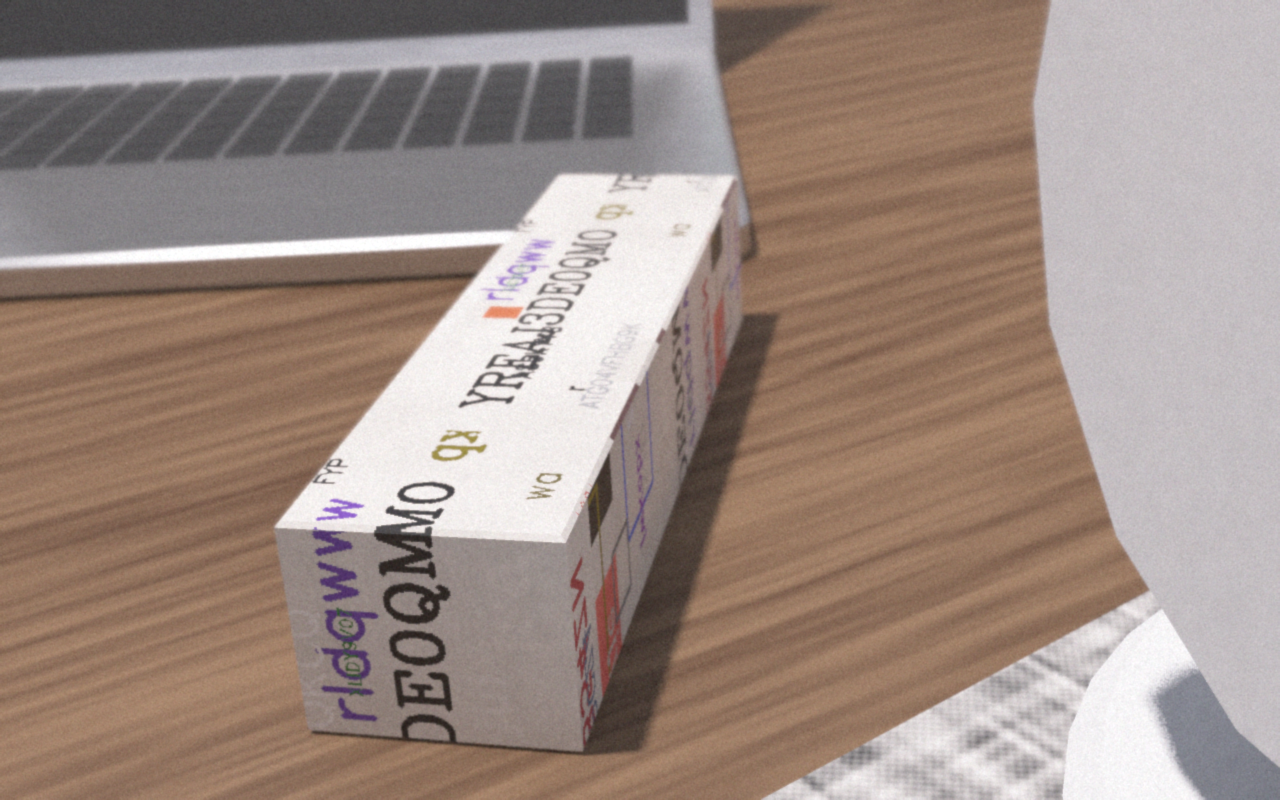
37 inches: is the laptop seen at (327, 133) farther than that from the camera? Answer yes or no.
No
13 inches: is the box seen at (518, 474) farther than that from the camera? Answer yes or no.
No
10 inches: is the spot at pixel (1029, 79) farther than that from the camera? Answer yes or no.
Yes
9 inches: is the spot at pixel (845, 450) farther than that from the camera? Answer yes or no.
Yes
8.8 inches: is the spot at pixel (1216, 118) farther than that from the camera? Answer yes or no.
No
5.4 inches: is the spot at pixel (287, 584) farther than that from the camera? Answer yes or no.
Yes
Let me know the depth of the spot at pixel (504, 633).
~9.2 inches
